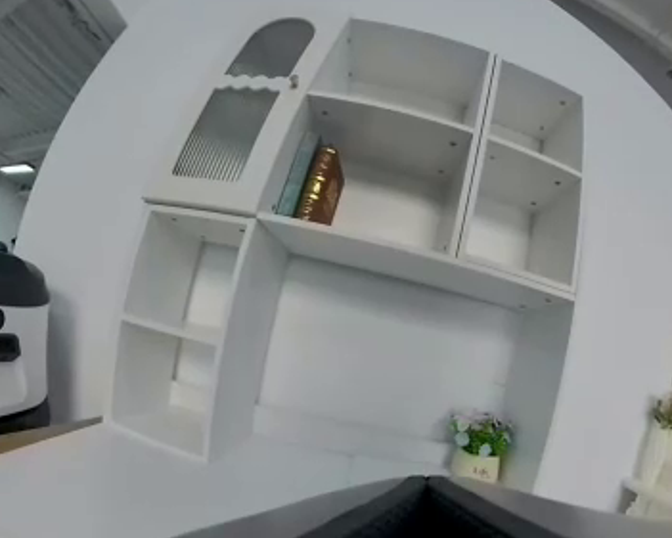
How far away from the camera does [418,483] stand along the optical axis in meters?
0.08

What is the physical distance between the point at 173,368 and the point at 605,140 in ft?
5.47

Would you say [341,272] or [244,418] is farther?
[341,272]

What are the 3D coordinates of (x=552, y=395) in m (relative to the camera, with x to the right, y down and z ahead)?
(0.450, 0.256, 0.456)

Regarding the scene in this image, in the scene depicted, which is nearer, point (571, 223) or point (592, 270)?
point (571, 223)

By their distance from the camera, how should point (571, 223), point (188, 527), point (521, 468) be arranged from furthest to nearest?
point (571, 223)
point (521, 468)
point (188, 527)

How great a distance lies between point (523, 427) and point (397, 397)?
1.120 feet

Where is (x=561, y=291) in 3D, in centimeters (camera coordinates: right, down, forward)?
(46.3, 2.7, 48.6)

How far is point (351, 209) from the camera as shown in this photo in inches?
33.02

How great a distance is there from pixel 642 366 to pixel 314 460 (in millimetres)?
1115

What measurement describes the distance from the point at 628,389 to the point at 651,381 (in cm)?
13.3

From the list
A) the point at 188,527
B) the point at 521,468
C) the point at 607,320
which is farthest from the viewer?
the point at 607,320

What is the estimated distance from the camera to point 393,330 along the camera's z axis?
0.75m

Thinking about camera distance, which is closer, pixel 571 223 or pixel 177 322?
pixel 571 223

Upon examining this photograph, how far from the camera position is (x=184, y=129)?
2.215ft

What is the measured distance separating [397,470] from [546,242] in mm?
726

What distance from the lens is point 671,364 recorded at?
1.863 feet

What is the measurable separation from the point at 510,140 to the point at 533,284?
0.60 meters

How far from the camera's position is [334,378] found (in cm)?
74.4

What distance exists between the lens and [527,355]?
611 mm

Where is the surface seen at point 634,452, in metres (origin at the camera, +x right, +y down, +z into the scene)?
(1.011, 0.602, 0.515)

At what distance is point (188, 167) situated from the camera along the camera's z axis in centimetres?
65.6

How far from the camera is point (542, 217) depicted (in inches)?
27.77
